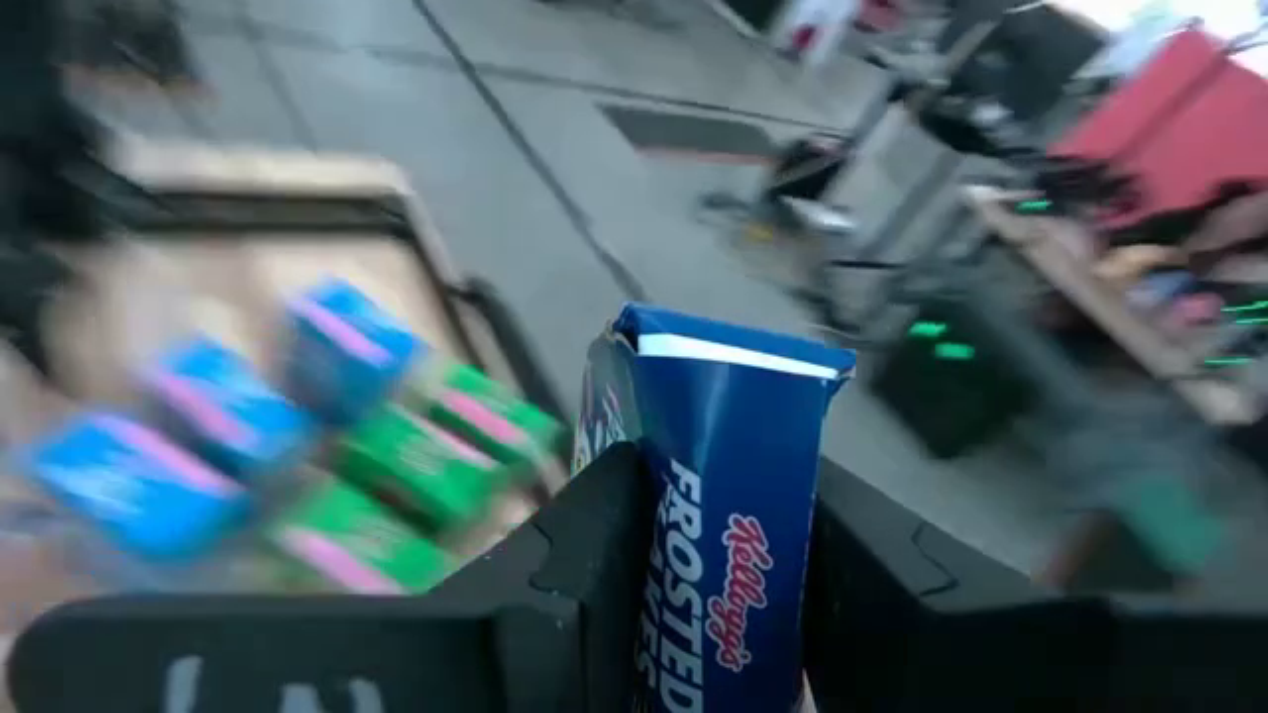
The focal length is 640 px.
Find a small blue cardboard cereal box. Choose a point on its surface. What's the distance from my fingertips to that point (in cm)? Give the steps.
Where the fingertips would meet: pixel (700, 468), depth ≈ 10.9 cm
Small blue cardboard cereal box: pixel (353, 349), depth ≈ 37.1 cm
Forward = object depth - fingertip depth = 37.1 - 10.9 = 26.2 cm
Right of the fingertips ≈ -17.6 cm
Down from the fingertips ≈ -2.5 cm
Straight-line distance = sqrt(forward^2 + right^2 + down^2) = sqrt(26.2^2 + (-17.6)^2 + (-2.5)^2) = 31.7 cm
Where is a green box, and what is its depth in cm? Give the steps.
Pixel: (403, 458)
Edge pixels: (355, 432), (486, 507)
Span in pixels = sqrt((486 - 355)^2 + (507 - 432)^2) = 151 px
True span ≈ 8.0 cm
Distance from the camera = focal length * true span / span in pixels = 640 * 8.0 / 151 = 33.9 cm
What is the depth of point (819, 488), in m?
0.084
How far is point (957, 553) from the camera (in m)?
0.067
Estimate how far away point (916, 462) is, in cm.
252.6
